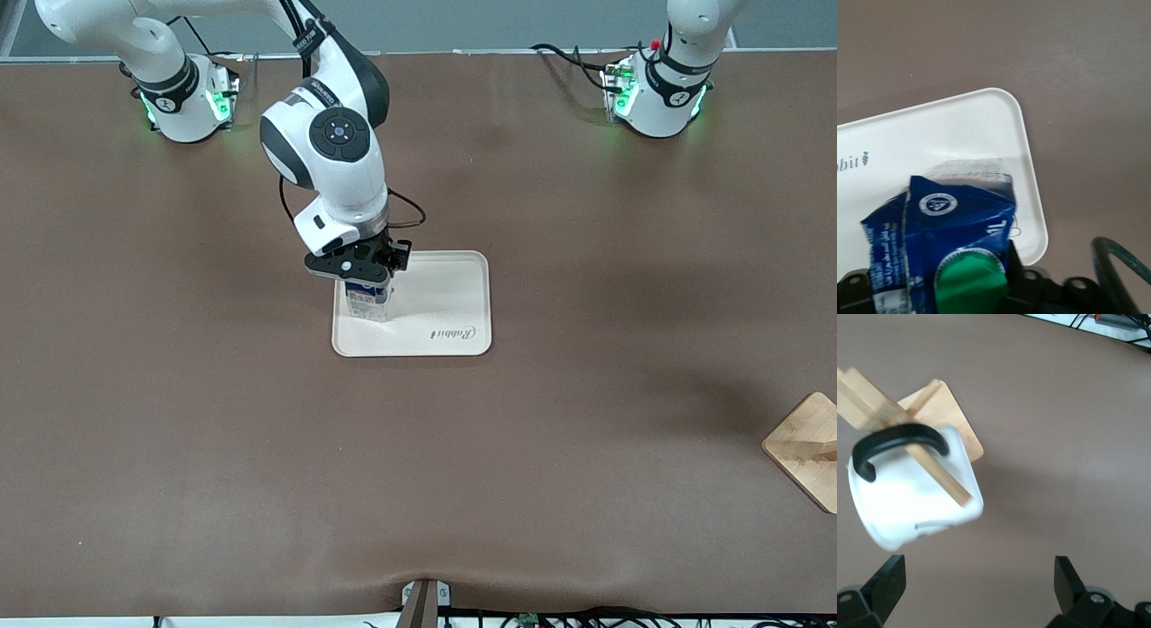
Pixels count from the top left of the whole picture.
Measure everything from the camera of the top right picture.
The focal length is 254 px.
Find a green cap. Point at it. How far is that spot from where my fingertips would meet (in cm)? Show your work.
Where the fingertips would meet: pixel (950, 250), depth ≈ 16.4 cm
Green cap: pixel (972, 283), depth ≈ 10.7 cm
Ahead = object depth - fingertip depth = 10.7 - 16.4 = -5.7 cm
Right of the fingertips ≈ 1.3 cm
Down from the fingertips ≈ -0.6 cm
Straight-line distance = sqrt(ahead^2 + right^2 + down^2) = sqrt((-5.7)^2 + 1.3^2 + (-0.6)^2) = 5.9 cm
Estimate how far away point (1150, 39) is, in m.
0.292
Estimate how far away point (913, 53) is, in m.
0.295
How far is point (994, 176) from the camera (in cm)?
26.9
